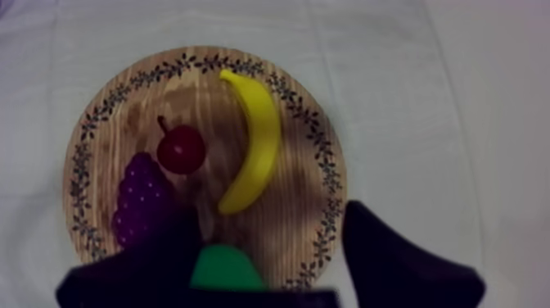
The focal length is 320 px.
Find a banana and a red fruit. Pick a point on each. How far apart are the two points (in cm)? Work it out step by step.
Banana: at (250, 182), depth ≈ 29.8 cm
Red fruit: at (182, 149), depth ≈ 28.0 cm
Difference across the image ≈ 6.9 cm
Depth difference = 29.8 − 28.0 = 1.8 cm
Straight-line distance = √(difference across the image² + depth difference²) = √(6.9² + 1.8²) = 7.1 cm
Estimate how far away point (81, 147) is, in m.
0.28
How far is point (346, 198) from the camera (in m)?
0.35
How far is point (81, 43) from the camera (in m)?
0.30
